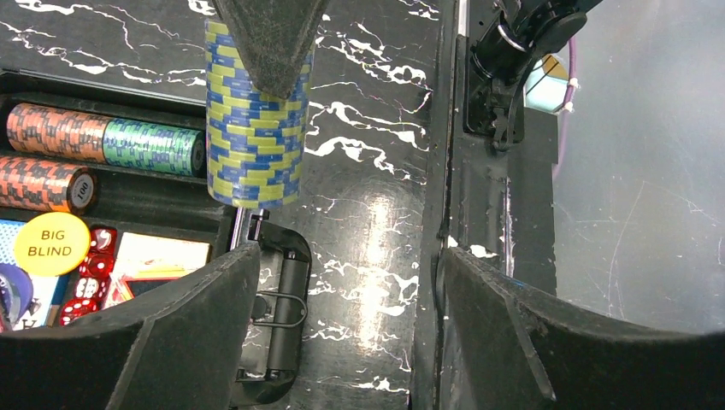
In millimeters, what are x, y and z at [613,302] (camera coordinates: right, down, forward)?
(268, 98, 381)

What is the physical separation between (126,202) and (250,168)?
0.234 m

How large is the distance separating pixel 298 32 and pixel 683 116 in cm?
57.1

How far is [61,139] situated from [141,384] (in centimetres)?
29.9

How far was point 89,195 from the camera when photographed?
298 mm

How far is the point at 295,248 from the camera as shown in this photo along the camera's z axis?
314 mm

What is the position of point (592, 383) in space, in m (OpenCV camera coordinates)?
(0.037, 0.028, 0.058)

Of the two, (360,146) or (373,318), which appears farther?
(360,146)

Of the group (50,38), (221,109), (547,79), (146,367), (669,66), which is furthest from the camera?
(669,66)

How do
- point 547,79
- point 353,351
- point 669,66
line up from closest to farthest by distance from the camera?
point 353,351
point 547,79
point 669,66

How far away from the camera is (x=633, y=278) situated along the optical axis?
39.3 centimetres

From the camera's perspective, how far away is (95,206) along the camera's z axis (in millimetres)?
306

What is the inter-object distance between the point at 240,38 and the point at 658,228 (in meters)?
0.494

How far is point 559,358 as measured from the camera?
66 mm

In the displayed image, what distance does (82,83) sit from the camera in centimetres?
29.2

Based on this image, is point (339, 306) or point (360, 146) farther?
point (360, 146)

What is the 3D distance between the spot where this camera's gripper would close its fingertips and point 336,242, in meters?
0.197

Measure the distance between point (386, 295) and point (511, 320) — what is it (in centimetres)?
26.1

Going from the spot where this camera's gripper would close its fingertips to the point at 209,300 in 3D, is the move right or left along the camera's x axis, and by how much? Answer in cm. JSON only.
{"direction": "left", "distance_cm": 3.8}

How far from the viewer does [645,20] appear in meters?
0.510

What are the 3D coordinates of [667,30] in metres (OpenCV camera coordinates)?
(0.437, -0.250, 0.512)

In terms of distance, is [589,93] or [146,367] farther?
[589,93]

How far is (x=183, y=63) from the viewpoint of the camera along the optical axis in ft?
1.203

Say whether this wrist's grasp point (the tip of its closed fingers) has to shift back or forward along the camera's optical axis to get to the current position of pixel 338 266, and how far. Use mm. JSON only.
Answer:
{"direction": "forward", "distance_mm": 190}

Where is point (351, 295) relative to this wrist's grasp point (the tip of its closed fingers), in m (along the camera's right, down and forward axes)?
(-0.001, 0.061, 0.186)

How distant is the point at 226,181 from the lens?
142 millimetres

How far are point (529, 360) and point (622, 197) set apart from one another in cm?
43.9
